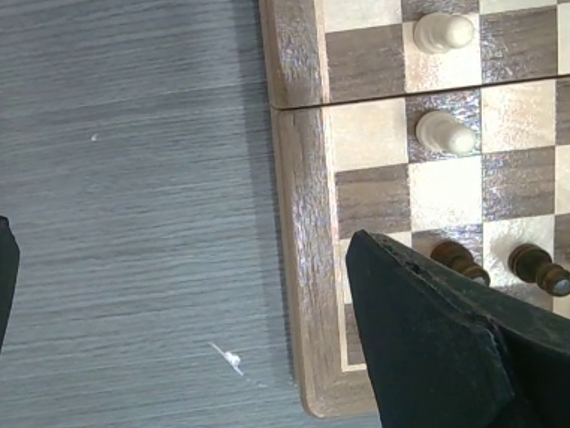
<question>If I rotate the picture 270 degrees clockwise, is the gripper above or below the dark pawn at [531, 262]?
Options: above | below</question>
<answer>below</answer>
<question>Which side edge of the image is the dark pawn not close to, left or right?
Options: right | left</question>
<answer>left</answer>
